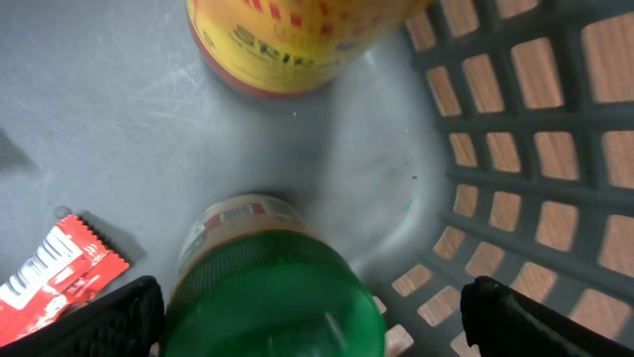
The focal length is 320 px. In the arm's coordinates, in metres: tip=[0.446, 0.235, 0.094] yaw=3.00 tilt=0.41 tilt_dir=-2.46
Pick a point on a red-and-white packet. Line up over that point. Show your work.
Red-and-white packet: at (71, 268)
Spot straight below the gripper: (314, 293)
Offset right in the image ~ -0.087 m
Offset up in the image ~ -0.009 m, after correcting for the viewing angle (in raw pixels, the point is above the landing spot)
Image right, in the arm's axes = (cos(yaw), sin(yaw)) = (cos(3.00), sin(3.00)) = (-0.990, 0.141)
Image up, in the arm's axes = (-sin(yaw), cos(yaw)) = (-0.141, -0.990)
Move = offset right * image right + offset up * image up = -0.087 * (-0.990, 0.141) + (-0.009) * (-0.141, -0.990) = (0.087, -0.003) m
New position = tip + move = (0.446, 0.235) + (0.087, -0.003) = (0.533, 0.232) m
Distance to move = sqrt(0.087**2 + (-0.003)**2) = 0.087 m
Lined up before moving (within 0.02 m)? 0.087 >= 0.02, so no
